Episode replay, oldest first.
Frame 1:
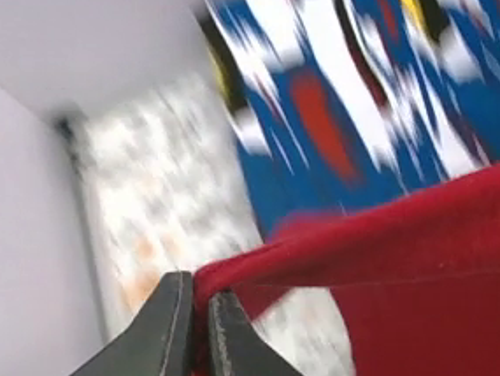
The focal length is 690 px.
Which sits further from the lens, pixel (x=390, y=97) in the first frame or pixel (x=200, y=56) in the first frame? pixel (x=200, y=56) in the first frame
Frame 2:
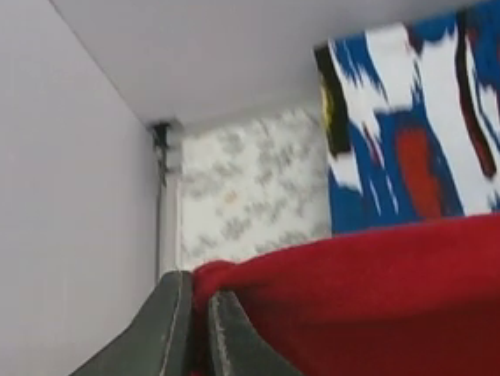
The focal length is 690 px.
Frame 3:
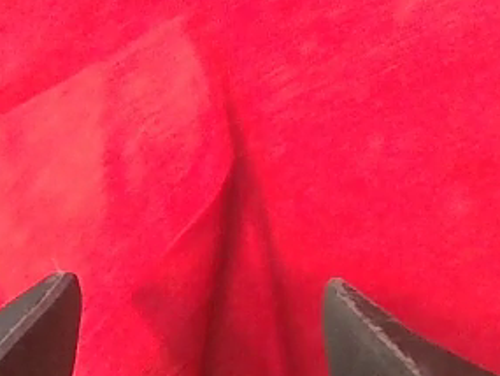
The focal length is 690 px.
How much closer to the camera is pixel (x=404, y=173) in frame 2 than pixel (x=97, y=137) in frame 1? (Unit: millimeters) 130 mm
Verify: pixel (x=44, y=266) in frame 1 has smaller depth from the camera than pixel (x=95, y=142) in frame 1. yes
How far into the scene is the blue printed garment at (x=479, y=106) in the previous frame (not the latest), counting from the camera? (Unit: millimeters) 556 mm
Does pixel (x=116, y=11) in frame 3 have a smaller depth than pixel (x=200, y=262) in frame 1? yes
